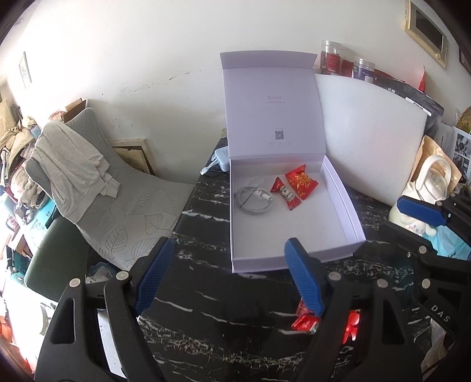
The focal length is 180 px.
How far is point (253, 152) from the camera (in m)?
0.38
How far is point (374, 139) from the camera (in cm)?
27.7
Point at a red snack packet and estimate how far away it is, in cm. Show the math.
Position in the image: (303, 184)
Opposite edges: (293, 188), (309, 176)
Span in pixels = √((309 - 293)² + (188 - 176)²) = 20 px
Physical span ≈ 4.2 cm
Depth = focal length · physical span / span in pixels = 180 · 4.2 / 20 = 37.8 cm
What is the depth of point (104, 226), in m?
0.63
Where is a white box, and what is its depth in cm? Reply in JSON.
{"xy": [270, 89], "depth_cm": 35.7}
